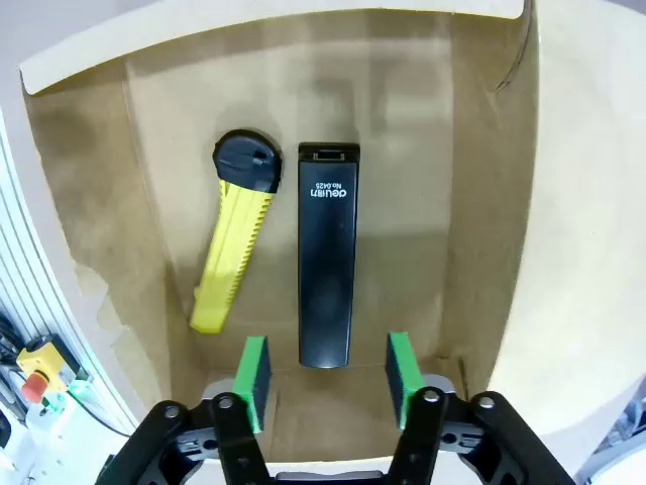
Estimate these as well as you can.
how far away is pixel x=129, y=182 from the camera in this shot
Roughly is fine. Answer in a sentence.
It's 18 cm away.
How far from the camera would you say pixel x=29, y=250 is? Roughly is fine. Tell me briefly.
About 37 cm from the camera.
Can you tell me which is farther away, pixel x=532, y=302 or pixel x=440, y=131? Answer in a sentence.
Pixel x=440, y=131 lies farther out.
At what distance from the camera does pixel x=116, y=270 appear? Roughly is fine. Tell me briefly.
16 cm or so.
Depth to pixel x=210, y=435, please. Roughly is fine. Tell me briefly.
Close to 9 cm.
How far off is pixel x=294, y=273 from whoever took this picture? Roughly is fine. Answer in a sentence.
Pixel x=294, y=273 sits about 23 cm away.
